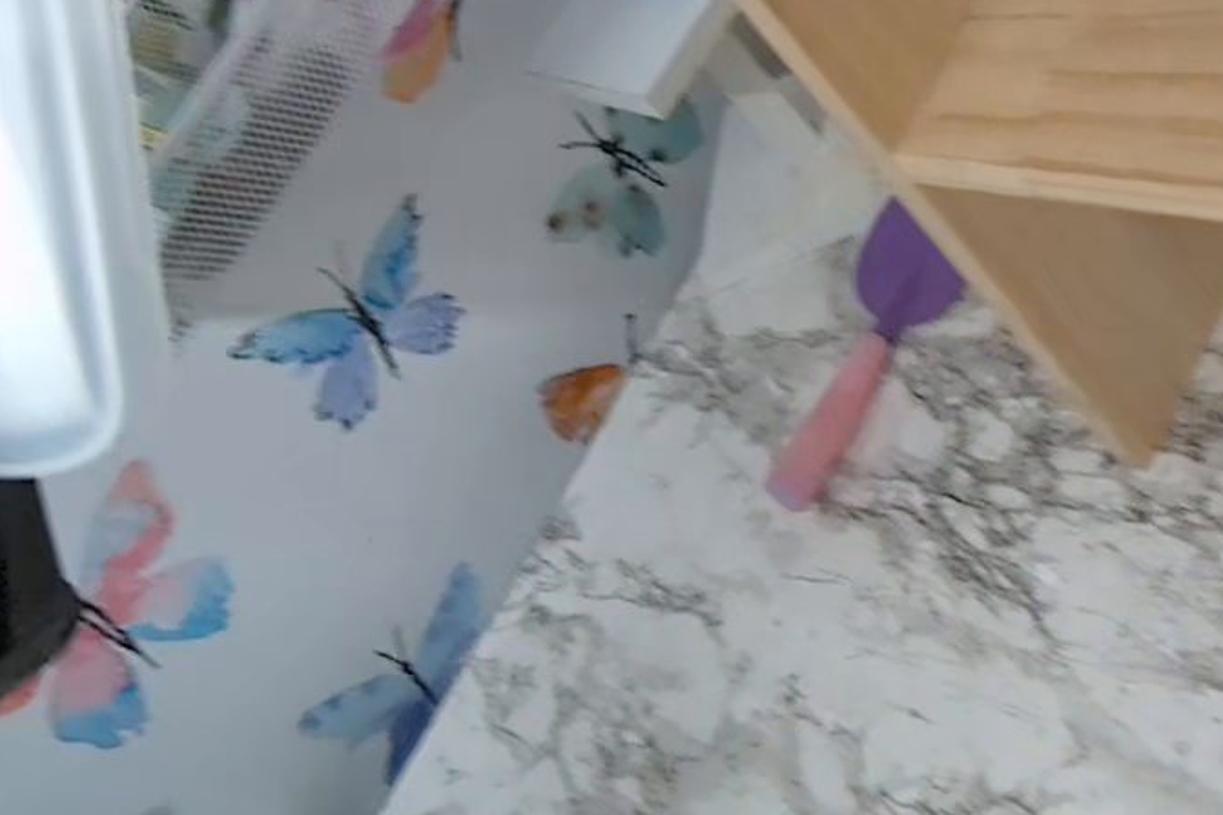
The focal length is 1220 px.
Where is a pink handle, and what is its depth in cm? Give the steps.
Pixel: (817, 447)
Endpoints: (784, 506), (880, 334)
Span in the image = √((880 - 784)² + (506 - 334)²) = 197 px
True span ≈ 10.4 cm
Depth = focal length · true span / span in the image = 1220 · 10.4 / 197 = 64.4 cm
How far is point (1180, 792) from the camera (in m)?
0.46
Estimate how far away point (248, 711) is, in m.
0.75
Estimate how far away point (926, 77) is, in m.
0.41
